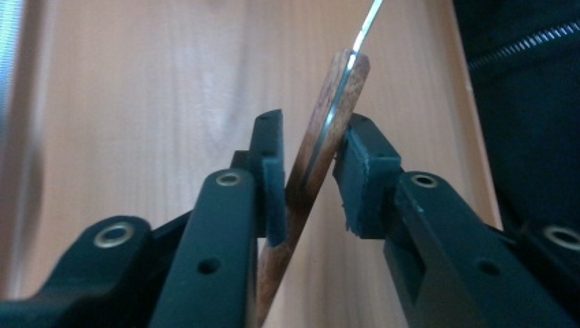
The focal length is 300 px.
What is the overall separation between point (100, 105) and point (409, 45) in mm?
193

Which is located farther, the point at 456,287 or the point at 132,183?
the point at 132,183

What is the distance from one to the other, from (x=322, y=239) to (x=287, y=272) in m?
0.03

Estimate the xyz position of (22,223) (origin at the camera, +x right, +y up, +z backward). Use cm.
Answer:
(-15.3, -3.4, -16.8)

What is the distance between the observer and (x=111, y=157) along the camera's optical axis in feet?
0.57

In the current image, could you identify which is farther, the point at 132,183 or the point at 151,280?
the point at 132,183

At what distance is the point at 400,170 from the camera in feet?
0.27

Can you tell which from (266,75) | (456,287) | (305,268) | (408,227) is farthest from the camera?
(266,75)

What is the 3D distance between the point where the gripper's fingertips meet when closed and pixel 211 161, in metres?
0.08

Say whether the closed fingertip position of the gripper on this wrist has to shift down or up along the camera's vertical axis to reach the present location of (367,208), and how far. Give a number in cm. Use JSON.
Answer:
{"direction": "down", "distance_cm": 1.8}

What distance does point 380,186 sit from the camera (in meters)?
0.08

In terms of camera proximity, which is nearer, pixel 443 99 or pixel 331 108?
pixel 331 108

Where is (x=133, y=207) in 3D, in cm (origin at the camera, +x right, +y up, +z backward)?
(-8.9, -2.4, -16.7)

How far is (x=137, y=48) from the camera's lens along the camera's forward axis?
0.19 meters

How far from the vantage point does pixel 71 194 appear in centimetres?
17.1

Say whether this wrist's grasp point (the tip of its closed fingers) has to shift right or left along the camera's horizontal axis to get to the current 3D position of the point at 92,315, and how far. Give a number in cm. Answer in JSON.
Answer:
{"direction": "left", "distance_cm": 3.6}

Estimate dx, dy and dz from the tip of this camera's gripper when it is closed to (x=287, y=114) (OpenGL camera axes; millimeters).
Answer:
(-6, 25, -67)

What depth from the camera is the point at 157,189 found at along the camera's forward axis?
0.17m

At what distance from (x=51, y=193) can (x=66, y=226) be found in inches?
0.88

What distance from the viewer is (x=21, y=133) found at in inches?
6.97

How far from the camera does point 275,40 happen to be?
18.5cm

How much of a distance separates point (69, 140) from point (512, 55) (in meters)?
0.26

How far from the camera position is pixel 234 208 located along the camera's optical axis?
0.07 metres

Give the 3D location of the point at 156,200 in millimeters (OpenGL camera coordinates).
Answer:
(-76, -20, -167)

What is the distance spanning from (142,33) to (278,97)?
10.1 centimetres

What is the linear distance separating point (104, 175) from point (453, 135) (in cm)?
20.1

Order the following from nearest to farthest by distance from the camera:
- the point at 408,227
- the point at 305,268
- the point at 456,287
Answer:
the point at 456,287, the point at 408,227, the point at 305,268
